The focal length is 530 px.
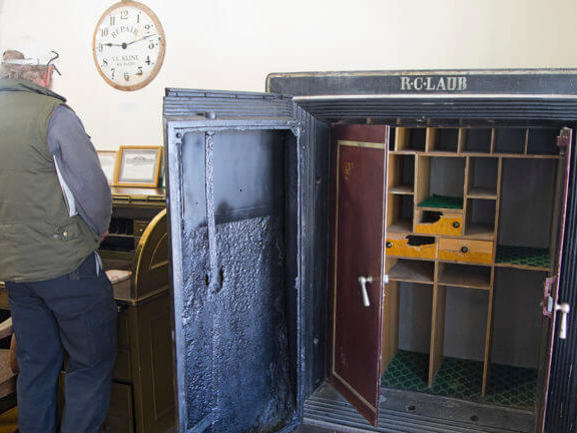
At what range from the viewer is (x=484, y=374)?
112 inches

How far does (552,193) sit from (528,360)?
1.04 metres

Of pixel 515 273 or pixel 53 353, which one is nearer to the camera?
pixel 53 353

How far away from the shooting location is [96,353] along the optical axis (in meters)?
2.34

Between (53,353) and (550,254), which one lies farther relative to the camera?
(550,254)

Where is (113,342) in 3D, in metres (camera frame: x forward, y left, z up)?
(2.42, 0.80, -0.57)

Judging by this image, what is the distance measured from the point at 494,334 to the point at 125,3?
3.09m

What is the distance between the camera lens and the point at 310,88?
2.26m

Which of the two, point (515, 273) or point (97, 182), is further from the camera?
point (515, 273)

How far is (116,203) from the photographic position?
288 centimetres

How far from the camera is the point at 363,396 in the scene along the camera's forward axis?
243 centimetres

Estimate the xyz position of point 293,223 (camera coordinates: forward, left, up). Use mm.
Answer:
(2282, -20, -28)

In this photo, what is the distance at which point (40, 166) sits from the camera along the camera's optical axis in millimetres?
2167

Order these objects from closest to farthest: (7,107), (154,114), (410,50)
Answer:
1. (7,107)
2. (410,50)
3. (154,114)

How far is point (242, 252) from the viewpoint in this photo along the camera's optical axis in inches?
84.5

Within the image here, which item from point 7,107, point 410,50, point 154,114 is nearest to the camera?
point 7,107

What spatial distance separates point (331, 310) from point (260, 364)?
1.70ft

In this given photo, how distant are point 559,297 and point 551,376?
0.33 metres

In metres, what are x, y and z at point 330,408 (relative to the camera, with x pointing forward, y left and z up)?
(2.52, -0.20, -0.92)

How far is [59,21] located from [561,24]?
3.02 metres

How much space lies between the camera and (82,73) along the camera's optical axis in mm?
3493

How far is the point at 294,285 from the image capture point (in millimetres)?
2315

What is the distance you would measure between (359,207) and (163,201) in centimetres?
107
